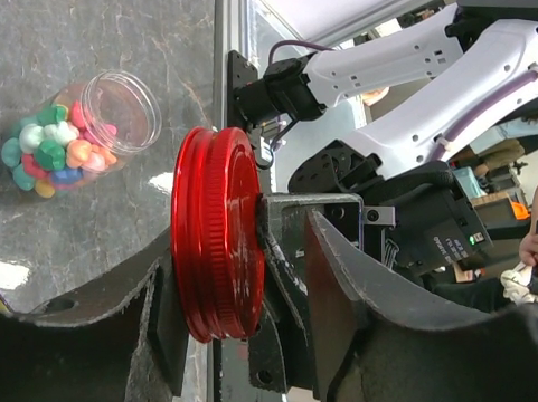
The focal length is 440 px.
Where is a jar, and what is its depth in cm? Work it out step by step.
Pixel: (81, 137)
Opposite edges: (10, 169), (154, 97)
Apparent size = √((154 − 10)² + (169 − 97)²) = 161 px
Actual size ≈ 13.2 cm
Distance from the camera = focal length × actual size / apparent size = 440 × 13.2 / 161 = 36.1 cm
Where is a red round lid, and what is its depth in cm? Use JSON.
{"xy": [219, 260], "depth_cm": 10.9}
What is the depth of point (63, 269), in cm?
37.8
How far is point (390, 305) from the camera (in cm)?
7.4
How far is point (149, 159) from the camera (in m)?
0.500
